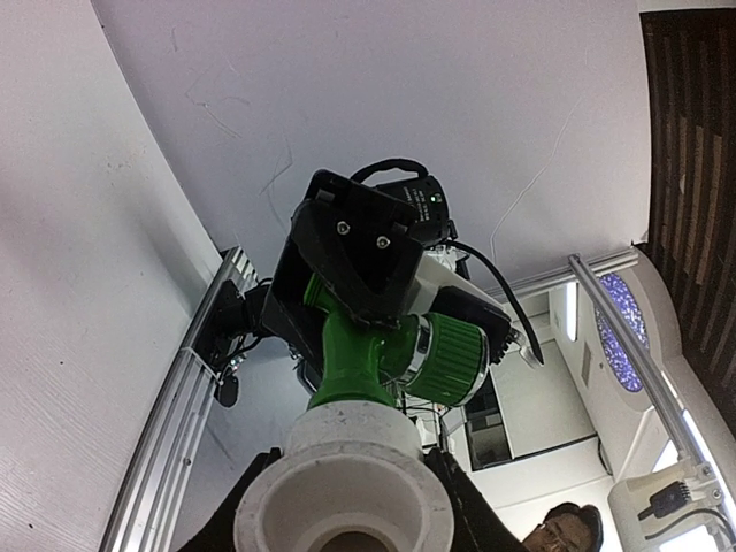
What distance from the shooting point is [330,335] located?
5.48 inches

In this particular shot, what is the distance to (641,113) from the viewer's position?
2.024 feet

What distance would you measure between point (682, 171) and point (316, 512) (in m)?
2.676

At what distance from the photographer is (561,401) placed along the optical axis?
4841 millimetres

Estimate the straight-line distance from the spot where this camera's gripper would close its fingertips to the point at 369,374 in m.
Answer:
0.033

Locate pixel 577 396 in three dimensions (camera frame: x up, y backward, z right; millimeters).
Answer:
(-1811, -4782, 3126)

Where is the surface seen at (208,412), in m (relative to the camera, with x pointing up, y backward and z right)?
(-0.236, -0.585, -0.247)

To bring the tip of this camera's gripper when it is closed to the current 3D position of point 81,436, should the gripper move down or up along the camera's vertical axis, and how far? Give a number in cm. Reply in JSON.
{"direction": "down", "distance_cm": 14.5}

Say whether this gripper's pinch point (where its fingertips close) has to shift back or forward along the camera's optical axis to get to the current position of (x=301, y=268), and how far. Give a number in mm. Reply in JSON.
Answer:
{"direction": "forward", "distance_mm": 105}

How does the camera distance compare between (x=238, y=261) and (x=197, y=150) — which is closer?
(x=197, y=150)

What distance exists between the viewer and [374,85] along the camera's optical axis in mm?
634

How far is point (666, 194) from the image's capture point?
79.54 inches

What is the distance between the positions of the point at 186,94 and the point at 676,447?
39.98 inches

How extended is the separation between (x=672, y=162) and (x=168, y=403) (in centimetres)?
275.1

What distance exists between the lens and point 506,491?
429.6cm

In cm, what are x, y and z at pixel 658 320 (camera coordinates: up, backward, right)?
(-36.0, -218.0, 210.8)

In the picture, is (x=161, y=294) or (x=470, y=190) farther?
(x=470, y=190)

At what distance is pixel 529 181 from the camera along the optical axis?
722 millimetres

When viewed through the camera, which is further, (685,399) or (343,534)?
(685,399)

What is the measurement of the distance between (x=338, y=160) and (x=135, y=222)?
381 mm

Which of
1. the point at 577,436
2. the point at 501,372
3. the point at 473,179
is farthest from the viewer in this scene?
the point at 501,372

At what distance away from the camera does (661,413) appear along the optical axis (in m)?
0.463

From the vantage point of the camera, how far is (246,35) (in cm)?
57.9

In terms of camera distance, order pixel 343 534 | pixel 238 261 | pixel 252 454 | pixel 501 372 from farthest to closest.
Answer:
1. pixel 501 372
2. pixel 238 261
3. pixel 252 454
4. pixel 343 534

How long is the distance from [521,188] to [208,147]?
2.040 ft

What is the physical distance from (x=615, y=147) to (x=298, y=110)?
0.643 meters

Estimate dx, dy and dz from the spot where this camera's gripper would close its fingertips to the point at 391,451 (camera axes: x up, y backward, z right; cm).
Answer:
(1.3, 1.7, 0.7)
